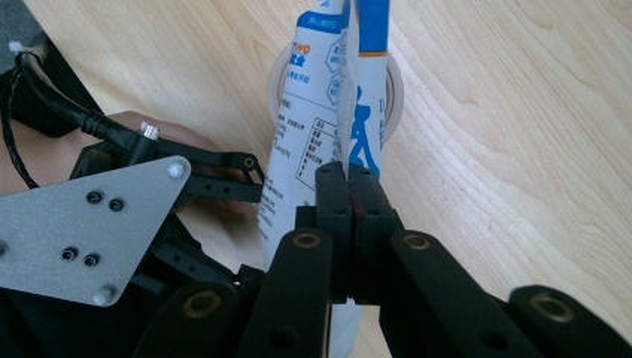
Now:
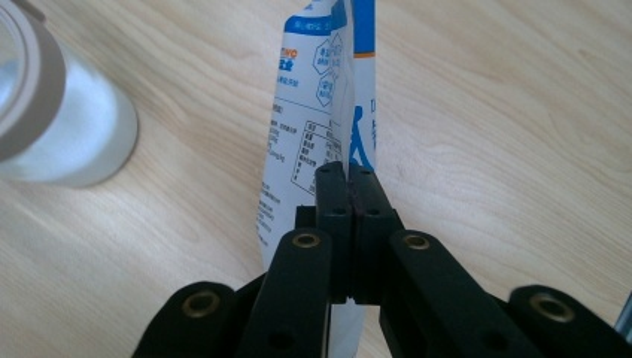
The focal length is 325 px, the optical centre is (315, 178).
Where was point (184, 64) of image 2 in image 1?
[415, 93]
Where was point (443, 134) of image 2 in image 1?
[595, 219]
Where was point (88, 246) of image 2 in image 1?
hidden
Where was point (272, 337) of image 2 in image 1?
on the gripper
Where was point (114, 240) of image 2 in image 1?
hidden
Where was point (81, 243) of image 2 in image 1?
hidden
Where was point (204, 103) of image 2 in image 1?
[422, 131]
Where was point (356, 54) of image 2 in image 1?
moved
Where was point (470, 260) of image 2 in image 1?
hidden
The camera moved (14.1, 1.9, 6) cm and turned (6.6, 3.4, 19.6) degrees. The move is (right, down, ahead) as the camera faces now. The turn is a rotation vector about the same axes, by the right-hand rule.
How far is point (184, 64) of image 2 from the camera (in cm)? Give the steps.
Same point in image 1: (415, 93)
Lens distortion: small
Corrected for the turn = (415, 93) rotated by (-6.6, -3.4, -19.6) degrees = (366, 108)
Parallax in x = 366 − 184 = 182 px
Pixels from centre = 366 − 315 = 51 px
Depth = (focal length × move right − pixels from centre × move ahead) / parallax = (325 × 14.1 − 51 × 6) / 182 = (4582.5 − 306) / 182 = 4276.5 / 182 = 23.5 cm
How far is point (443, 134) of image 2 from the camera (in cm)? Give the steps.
Same point in image 1: (595, 219)
Lens distortion: small
Corrected for the turn = (595, 219) rotated by (-6.6, -3.4, -19.6) degrees = (568, 164)
Parallax in x = 568 − 443 = 125 px
Pixels from centre = 568 − 315 = 253 px
Depth = (focal length × move right − pixels from centre × move ahead) / parallax = (325 × 14.1 − 253 × 6) / 125 = (4582.5 − 1518) / 125 = 3064.5 / 125 = 24.5 cm
